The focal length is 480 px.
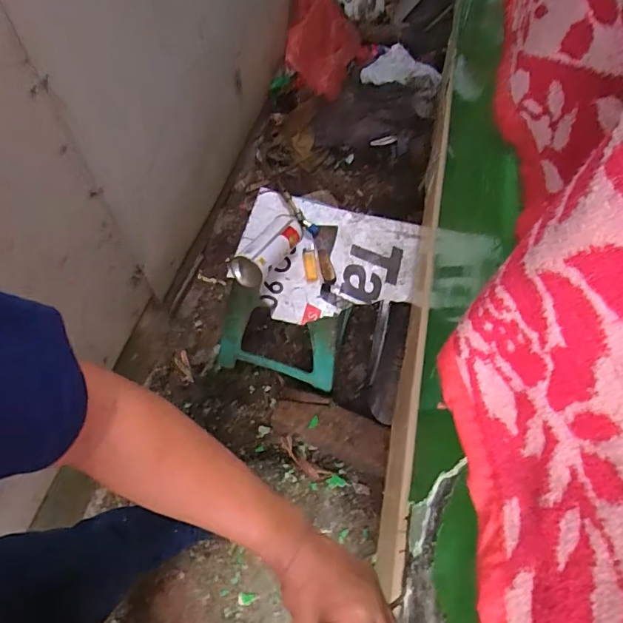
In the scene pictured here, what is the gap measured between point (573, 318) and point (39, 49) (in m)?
1.251

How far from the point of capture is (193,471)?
0.398 meters

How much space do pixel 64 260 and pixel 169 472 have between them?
2.241ft

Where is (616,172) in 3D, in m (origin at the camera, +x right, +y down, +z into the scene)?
(0.119, -0.054, 0.187)

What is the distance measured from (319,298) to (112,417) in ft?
1.957

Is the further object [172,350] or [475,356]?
[172,350]

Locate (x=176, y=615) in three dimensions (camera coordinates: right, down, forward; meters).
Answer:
(-0.310, 0.699, 1.095)

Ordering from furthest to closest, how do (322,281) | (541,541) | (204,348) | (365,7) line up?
(365,7) > (204,348) > (322,281) > (541,541)

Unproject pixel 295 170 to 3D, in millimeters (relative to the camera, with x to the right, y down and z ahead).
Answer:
(-54, -474, 1606)

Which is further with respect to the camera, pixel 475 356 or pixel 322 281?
pixel 322 281

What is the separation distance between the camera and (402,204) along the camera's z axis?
160.7 cm

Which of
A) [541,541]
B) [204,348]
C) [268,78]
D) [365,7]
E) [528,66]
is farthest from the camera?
[365,7]

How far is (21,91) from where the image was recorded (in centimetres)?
71.7

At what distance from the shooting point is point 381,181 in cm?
160.5

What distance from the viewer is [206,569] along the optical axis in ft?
3.719

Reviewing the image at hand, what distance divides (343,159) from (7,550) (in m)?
1.411

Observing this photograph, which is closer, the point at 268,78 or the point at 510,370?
the point at 510,370

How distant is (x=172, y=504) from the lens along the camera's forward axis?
400 mm

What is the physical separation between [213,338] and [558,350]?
1233 mm

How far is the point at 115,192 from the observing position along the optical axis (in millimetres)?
1253

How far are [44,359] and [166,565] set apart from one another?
1.010 meters

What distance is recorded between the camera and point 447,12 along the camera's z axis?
1.600 m

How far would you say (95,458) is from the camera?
0.358m
